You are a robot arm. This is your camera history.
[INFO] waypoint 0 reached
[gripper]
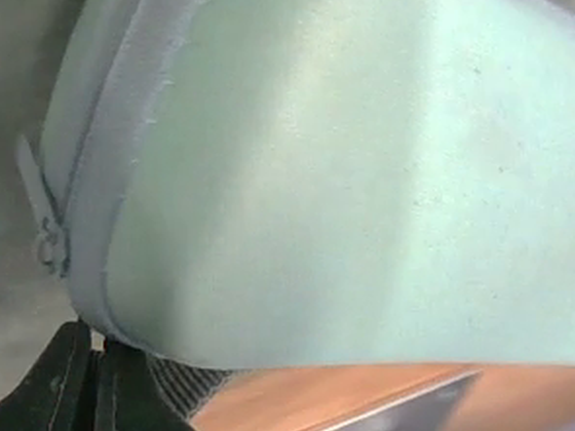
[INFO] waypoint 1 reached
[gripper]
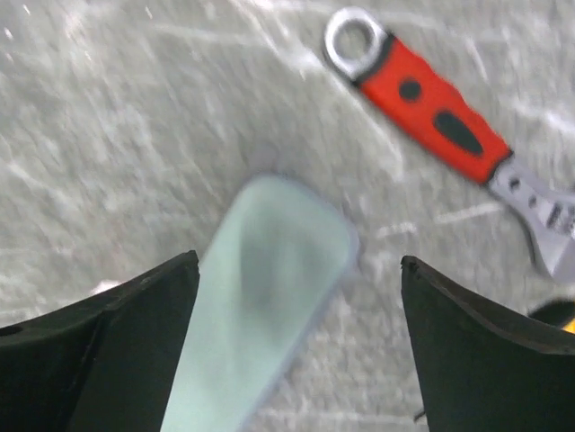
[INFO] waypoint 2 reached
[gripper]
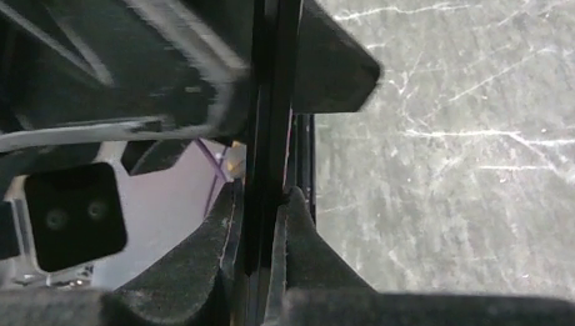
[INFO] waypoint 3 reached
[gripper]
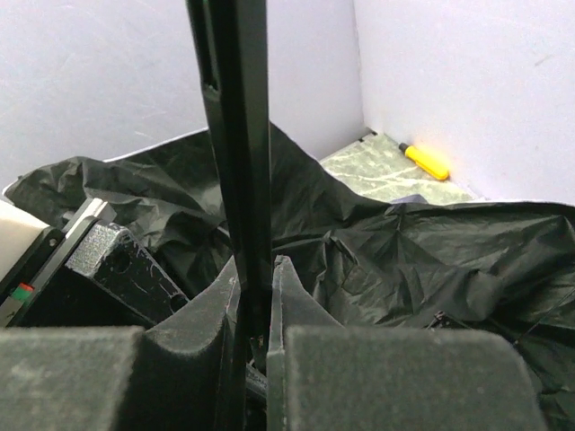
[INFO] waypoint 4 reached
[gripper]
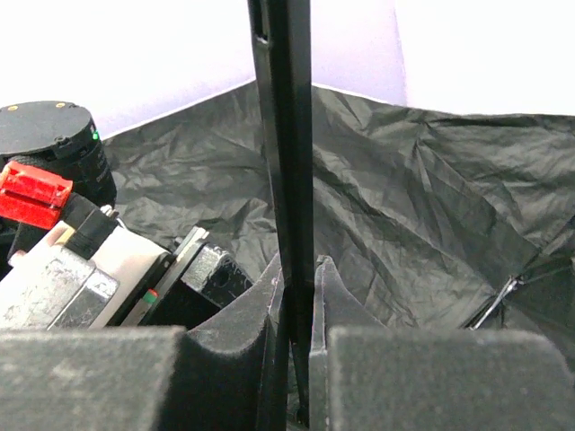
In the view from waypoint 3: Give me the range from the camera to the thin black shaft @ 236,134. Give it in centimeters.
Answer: 7.0
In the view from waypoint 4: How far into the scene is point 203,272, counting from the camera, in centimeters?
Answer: 17.4
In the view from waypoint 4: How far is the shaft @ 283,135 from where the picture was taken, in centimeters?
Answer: 7.2
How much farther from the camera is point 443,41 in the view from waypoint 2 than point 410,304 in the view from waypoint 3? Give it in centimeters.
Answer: 15.8
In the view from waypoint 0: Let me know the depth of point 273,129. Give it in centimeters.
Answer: 13.0
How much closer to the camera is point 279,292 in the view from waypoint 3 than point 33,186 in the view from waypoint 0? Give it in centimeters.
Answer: 3.2
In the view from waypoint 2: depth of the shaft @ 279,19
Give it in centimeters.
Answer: 10.2
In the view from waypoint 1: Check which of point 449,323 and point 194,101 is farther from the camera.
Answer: point 194,101
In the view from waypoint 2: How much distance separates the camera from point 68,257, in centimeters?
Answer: 22.3
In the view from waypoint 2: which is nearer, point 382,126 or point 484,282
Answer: point 484,282
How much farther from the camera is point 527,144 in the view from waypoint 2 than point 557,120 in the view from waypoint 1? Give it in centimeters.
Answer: 18.9
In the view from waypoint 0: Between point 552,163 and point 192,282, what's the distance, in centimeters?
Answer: 8.3
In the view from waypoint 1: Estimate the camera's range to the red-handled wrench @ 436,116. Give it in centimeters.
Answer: 21.5
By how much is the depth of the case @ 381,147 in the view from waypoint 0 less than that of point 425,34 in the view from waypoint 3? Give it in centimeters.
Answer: 34.7
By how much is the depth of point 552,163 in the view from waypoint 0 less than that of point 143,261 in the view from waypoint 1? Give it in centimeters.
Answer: 7.3
